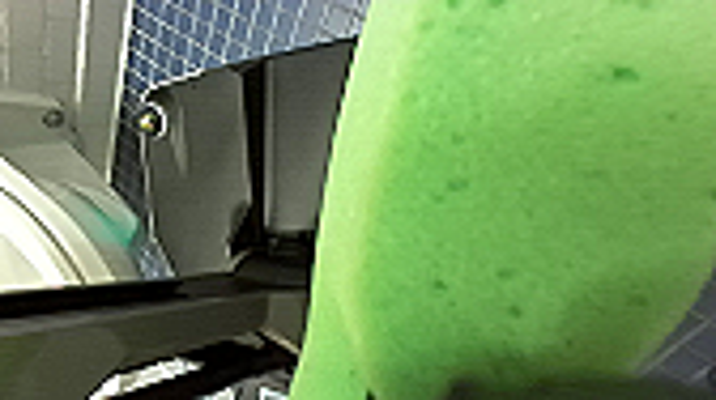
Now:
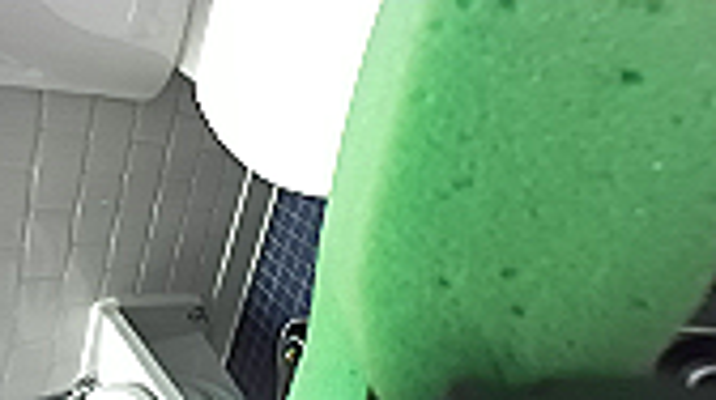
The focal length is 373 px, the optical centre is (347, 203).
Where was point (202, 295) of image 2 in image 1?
[59, 100]
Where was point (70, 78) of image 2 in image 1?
out of view
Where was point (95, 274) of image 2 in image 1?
out of view
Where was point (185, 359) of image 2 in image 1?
[49, 166]
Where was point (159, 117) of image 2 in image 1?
out of view
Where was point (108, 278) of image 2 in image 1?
out of view
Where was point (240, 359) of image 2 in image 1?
[127, 177]
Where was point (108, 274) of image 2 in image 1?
out of view
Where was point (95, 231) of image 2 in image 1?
out of view
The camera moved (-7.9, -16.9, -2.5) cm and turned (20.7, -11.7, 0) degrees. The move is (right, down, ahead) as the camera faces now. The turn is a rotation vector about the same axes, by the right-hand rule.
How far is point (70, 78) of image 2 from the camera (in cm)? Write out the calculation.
In image 1: out of view, so can't triangulate
Depth ~ 54.8 cm
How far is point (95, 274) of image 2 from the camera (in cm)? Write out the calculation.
In image 1: out of view, so can't triangulate
Depth ~ 84.9 cm
